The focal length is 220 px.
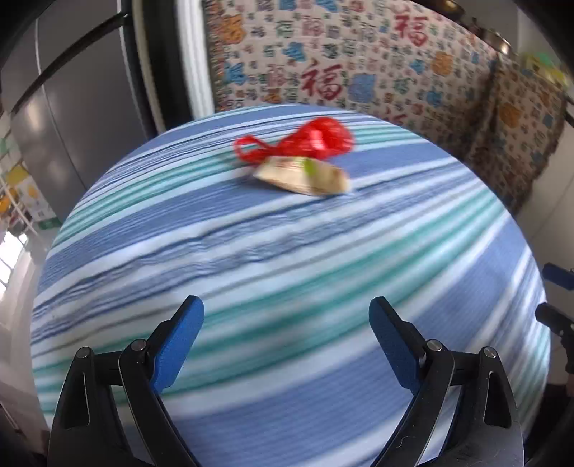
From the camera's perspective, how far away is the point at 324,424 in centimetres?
9.3

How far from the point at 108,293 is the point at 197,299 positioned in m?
0.107

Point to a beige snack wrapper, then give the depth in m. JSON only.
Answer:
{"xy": [305, 176], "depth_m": 0.202}

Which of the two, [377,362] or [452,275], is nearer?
[377,362]

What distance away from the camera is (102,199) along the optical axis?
213 mm

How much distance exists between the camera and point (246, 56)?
16.40 inches

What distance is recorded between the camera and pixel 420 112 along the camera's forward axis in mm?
540

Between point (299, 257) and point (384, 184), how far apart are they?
0.140 metres

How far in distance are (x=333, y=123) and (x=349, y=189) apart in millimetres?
72

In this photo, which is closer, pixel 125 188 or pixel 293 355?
pixel 293 355

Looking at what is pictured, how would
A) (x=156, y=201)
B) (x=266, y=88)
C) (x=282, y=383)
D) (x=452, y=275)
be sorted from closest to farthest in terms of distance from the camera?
(x=282, y=383) < (x=452, y=275) < (x=156, y=201) < (x=266, y=88)

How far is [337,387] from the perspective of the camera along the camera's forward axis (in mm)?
109

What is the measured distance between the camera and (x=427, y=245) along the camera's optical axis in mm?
175

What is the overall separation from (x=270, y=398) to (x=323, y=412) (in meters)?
0.033

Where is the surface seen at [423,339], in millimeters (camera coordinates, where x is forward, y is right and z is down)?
(71, 56, 41)

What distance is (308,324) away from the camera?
5.30 inches

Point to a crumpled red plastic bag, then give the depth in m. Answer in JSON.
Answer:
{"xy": [316, 140], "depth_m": 0.207}

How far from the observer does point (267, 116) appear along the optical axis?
341 millimetres

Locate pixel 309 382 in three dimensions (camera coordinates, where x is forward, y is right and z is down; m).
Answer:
(0.111, 0.014, 0.085)
